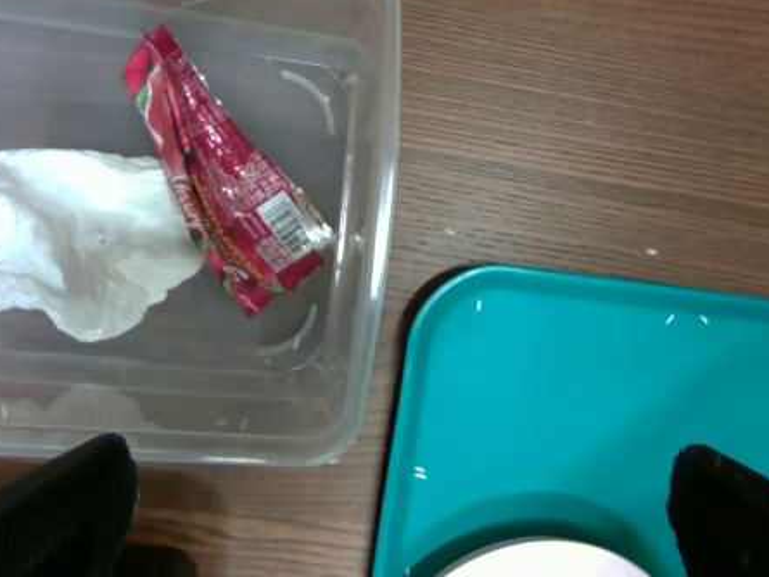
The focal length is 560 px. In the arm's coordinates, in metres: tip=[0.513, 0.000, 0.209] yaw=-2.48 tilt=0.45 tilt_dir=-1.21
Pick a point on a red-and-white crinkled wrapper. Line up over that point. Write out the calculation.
Red-and-white crinkled wrapper: at (261, 234)
Spot straight below the gripper: (357, 352)
Offset right in the picture ≈ -0.043 m
Offset up in the picture ≈ 0.045 m
Picture right, in the arm's axes = (cos(yaw), sin(yaw)) = (cos(-2.48), sin(-2.48)) = (-0.789, -0.614)
Picture up, in the arm's axes = (-sin(yaw), cos(yaw)) = (0.614, -0.789)
Move = offset right × picture right + offset up × picture up = -0.043 × (-0.789, -0.614) + 0.045 × (0.614, -0.789) = (0.062, -0.009) m
Target = tip + move = (0.513, 0.000) + (0.062, -0.009) = (0.575, -0.009) m
Length of the move = √(0.062² + (-0.009)²) = 0.063 m
Already lined up (within 0.02 m)? 0.063 ≥ 0.02, so no
